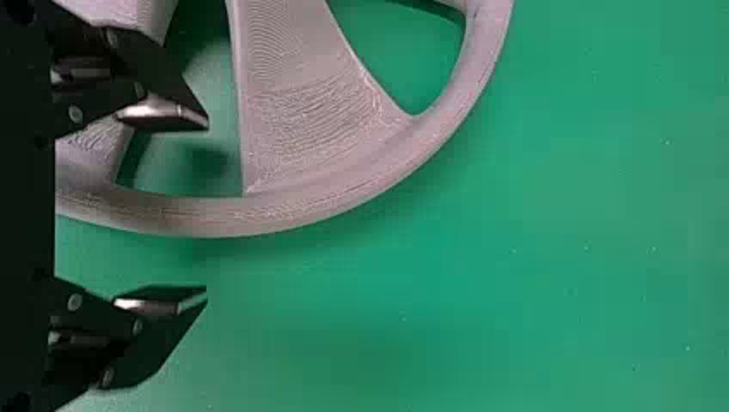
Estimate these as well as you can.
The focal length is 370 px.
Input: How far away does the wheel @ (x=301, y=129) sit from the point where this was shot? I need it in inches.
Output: 8 inches
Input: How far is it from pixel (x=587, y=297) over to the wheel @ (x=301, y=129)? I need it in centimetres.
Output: 22 centimetres
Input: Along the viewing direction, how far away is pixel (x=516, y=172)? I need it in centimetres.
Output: 24 centimetres
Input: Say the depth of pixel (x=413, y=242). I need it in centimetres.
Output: 22 centimetres
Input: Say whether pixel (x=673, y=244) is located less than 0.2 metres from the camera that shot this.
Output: No
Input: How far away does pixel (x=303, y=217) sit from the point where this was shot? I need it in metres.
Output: 0.17 metres
